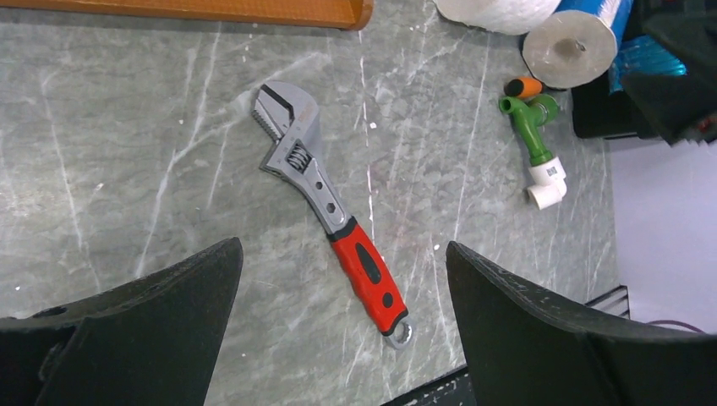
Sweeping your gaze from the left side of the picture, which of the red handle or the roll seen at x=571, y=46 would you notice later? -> The roll
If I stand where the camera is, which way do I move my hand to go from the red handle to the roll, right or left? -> Right
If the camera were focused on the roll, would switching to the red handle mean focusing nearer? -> Yes
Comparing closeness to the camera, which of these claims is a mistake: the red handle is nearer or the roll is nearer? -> The roll is nearer
